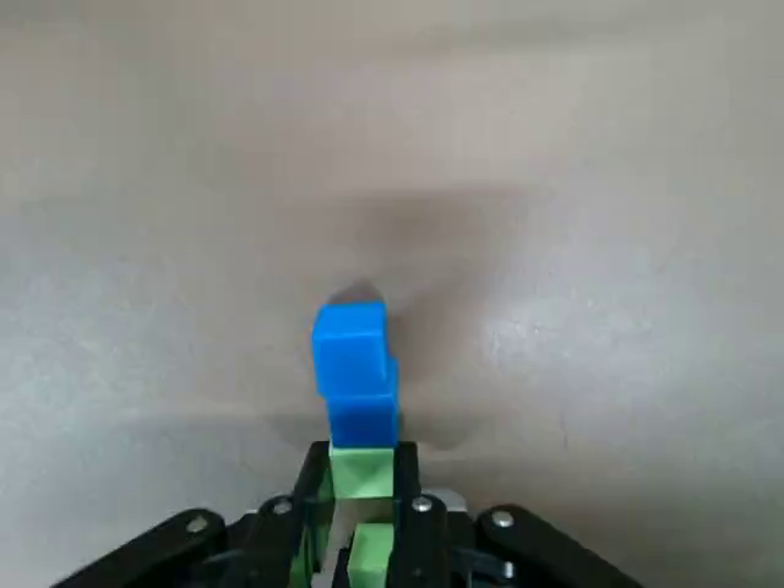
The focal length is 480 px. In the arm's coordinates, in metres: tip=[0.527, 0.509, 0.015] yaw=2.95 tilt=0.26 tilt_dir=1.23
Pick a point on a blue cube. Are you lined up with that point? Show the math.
Blue cube: at (355, 365)
Going straight down, the gripper lands at: (367, 462)
Offset right in the picture ≈ 0.001 m
Offset up in the picture ≈ 0.048 m
Picture right, in the arm's axes = (cos(yaw), sin(yaw)) = (cos(2.95), sin(2.95)) = (-0.982, 0.190)
Picture up, in the arm's axes = (-sin(yaw), cos(yaw)) = (-0.190, -0.982)
Move = offset right * picture right + offset up * picture up = 0.001 * (-0.982, 0.190) + 0.048 * (-0.190, -0.982) = (-0.010, -0.047) m
Target = tip + move = (0.527, 0.509) + (-0.010, -0.047) = (0.517, 0.462) m
Length of the move = sqrt((-0.010)^2 + (-0.047)^2) = 0.048 m
Lined up (within 0.02 m)? 0.048 >= 0.02, so no
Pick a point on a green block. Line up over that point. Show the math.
Green block: at (361, 473)
Going straight down, the gripper lands at: (367, 462)
Offset right in the picture ≈ 0.001 m
Offset up in the picture ≈ 0.010 m, ignoring height (the point only appears below the landing spot because of the viewpoint)
Picture right, in the arm's axes = (cos(yaw), sin(yaw)) = (cos(2.95), sin(2.95)) = (-0.982, 0.190)
Picture up, in the arm's axes = (-sin(yaw), cos(yaw)) = (-0.190, -0.982)
Move = offset right * picture right + offset up * picture up = 0.001 * (-0.982, 0.190) + 0.010 * (-0.190, -0.982) = (-0.003, -0.010) m
Target = tip + move = (0.527, 0.509) + (-0.003, -0.010) = (0.524, 0.499) m
Length of the move = sqrt((-0.003)^2 + (-0.010)^2) = 0.010 m
Lined up to begin with (within 0.02 m)? 0.010 < 0.02, so yes
